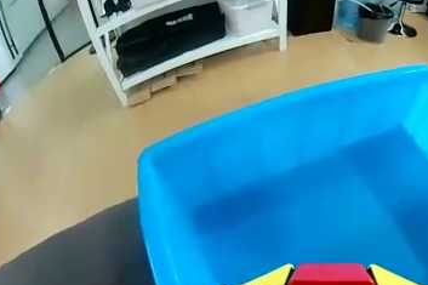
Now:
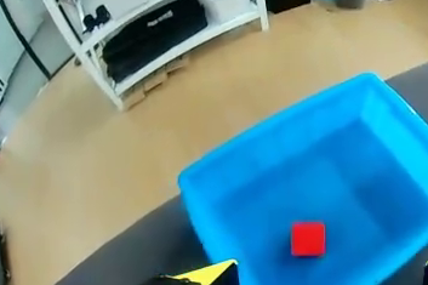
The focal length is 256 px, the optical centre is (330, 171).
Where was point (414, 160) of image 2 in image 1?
out of view
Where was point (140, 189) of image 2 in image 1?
[127, 191]
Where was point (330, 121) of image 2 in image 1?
[368, 119]
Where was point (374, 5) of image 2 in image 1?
[393, 41]
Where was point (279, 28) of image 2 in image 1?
[296, 51]
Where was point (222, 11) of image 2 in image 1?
[242, 23]
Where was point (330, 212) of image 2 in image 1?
[356, 245]
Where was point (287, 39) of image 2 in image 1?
[304, 63]
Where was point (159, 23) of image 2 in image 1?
[178, 24]
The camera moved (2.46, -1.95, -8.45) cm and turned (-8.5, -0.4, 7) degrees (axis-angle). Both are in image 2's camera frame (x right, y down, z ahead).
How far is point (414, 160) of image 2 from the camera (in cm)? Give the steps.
Match in image 1: out of view, so can't triangulate
Estimated depth ≈ 26.6 cm
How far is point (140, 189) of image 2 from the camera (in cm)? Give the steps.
Match in image 1: (127, 191)
Lens distortion: too large to triangulate
Estimated depth ≈ 98.3 cm
